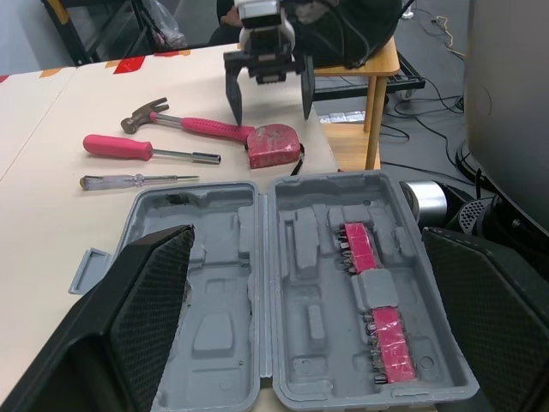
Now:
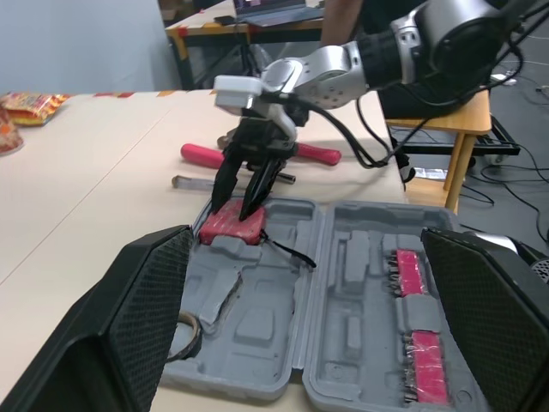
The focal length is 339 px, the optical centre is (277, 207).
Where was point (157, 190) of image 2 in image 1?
[65, 197]
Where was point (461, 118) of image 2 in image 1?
[373, 60]
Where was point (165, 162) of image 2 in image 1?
[66, 160]
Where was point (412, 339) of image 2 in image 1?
[373, 318]
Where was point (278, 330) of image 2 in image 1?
[239, 338]
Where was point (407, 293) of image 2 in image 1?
[362, 270]
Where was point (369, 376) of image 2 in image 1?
[339, 365]
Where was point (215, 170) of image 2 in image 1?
[128, 161]
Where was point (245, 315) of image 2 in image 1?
[201, 329]
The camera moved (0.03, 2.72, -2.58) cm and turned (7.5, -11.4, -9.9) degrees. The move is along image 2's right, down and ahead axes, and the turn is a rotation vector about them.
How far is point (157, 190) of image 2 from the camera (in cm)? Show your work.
In image 1: (65, 197)
Lens distortion: small
Without the rotation = (65, 197) rotated by (-7.5, 11.4, 9.9) degrees = (150, 213)
Disparity in y = 213 - 190 = 23 px
Pixels from centre = 213 - 207 = 6 px
Depth = (focal length * move down - pixels from centre * move ahead) / disparity = (339 * 2.72 - 6 * (-2.58)) / 23 = (922.08 - (-15.48)) / 23 = 937.56 / 23 = 40.8 cm
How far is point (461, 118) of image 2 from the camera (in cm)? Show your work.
In image 1: (373, 60)
Lens distortion: small
Without the rotation = (373, 60) rotated by (-7.5, 11.4, 9.9) degrees = (467, 125)
Disparity in y = 125 - 118 = 7 px, too small to triangulate
Depth ~ 97.2 cm
